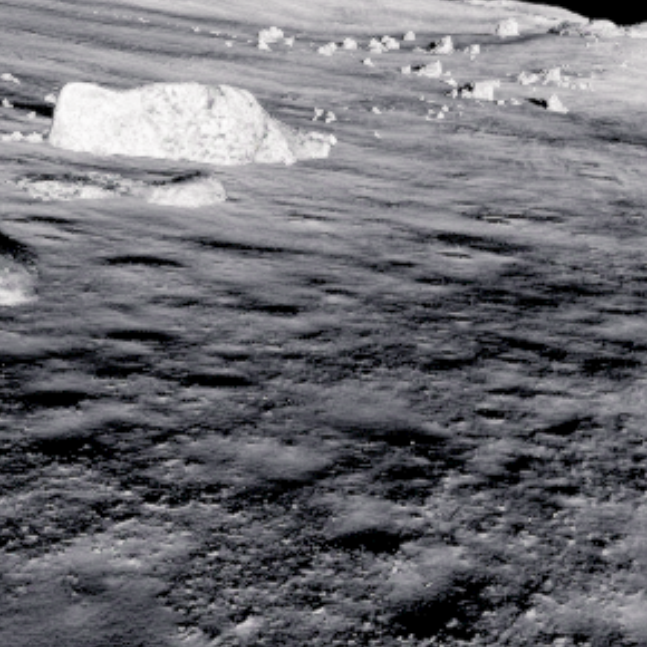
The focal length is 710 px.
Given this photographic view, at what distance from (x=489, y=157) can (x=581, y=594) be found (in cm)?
2640

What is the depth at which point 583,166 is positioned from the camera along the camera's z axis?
101 feet

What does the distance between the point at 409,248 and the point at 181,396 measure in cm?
860

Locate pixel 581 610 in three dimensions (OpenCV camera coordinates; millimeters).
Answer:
(2252, 2490, 5983)

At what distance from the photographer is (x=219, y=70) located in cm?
4372

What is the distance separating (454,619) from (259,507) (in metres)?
2.16

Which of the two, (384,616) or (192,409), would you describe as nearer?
(384,616)

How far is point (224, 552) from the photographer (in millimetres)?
6455

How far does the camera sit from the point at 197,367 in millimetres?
9794

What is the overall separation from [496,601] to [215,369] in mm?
5014

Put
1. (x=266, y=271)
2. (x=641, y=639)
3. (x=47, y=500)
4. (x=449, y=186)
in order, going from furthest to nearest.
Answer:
1. (x=449, y=186)
2. (x=266, y=271)
3. (x=47, y=500)
4. (x=641, y=639)

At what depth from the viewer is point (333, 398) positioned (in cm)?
926

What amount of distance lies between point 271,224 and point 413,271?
3.73 metres

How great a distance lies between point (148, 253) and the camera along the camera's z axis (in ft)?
45.4

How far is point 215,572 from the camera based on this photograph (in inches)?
245

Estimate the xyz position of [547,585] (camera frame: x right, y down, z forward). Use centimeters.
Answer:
(204, 236, 625)

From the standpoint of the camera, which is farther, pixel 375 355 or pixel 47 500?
pixel 375 355

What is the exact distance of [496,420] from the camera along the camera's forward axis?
9.10 m

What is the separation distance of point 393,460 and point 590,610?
2.70 metres

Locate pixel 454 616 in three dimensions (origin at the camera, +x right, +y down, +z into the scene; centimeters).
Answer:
(110, 240, 585)

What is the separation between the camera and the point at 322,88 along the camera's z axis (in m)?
43.8

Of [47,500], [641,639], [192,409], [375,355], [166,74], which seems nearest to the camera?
[641,639]
